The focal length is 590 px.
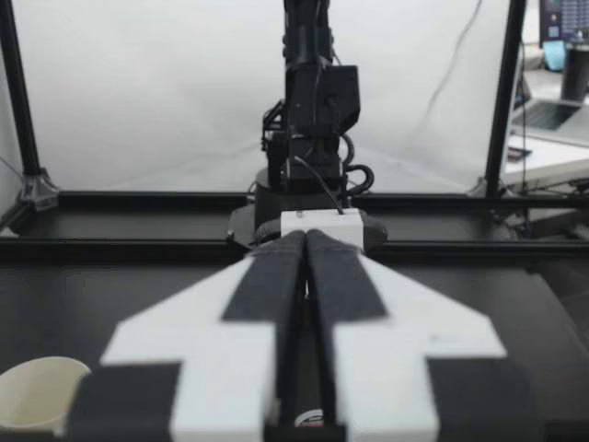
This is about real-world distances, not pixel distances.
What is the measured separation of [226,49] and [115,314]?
424 mm

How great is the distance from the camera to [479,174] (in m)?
0.958

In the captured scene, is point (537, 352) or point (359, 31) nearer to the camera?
point (537, 352)

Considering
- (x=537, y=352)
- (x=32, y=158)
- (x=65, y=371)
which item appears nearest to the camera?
(x=65, y=371)

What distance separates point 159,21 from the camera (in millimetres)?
850

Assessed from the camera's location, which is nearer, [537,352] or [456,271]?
[537,352]

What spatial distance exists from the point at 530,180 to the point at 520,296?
1.330 ft

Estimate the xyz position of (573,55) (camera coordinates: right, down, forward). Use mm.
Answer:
(614, -382, 1379)

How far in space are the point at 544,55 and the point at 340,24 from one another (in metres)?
0.999

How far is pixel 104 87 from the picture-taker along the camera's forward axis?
0.891 meters

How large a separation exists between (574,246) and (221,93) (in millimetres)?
555

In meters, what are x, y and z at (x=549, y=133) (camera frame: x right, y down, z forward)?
(0.481, -0.171, 1.192)

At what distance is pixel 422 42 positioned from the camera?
870mm

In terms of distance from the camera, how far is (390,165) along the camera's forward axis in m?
0.953

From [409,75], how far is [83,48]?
0.488m

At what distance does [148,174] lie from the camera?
0.951 meters

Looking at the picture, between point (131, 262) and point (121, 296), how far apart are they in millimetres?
80

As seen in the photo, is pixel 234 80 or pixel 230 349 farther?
pixel 234 80

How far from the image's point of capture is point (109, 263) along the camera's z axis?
30.06 inches

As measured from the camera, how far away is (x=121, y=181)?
0.955 meters

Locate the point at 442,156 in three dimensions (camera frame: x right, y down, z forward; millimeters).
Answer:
(208, -100, 946)

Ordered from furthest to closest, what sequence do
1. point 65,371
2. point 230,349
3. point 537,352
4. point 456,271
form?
point 456,271 → point 537,352 → point 65,371 → point 230,349

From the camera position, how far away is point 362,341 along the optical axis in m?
0.065
